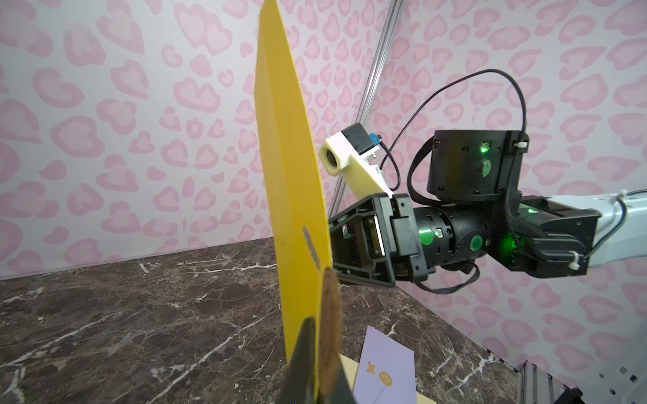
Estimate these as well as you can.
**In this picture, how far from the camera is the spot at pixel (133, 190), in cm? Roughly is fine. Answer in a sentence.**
The spot at pixel (133, 190) is at a depth of 49 cm.

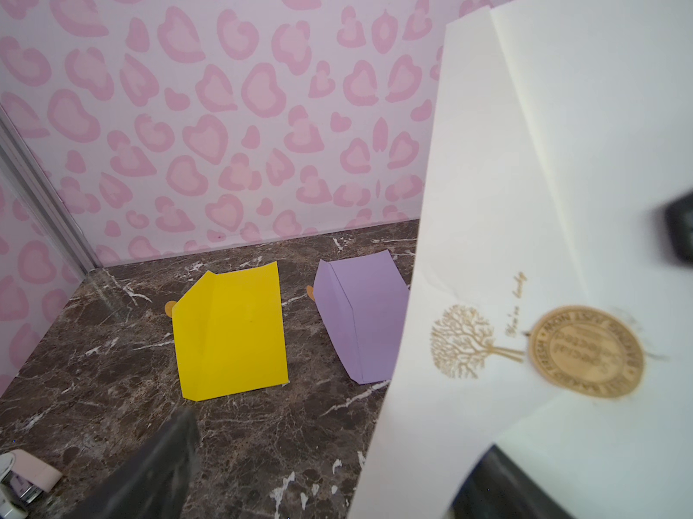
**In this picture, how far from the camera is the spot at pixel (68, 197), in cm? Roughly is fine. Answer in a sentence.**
The spot at pixel (68, 197) is at a depth of 47 cm.

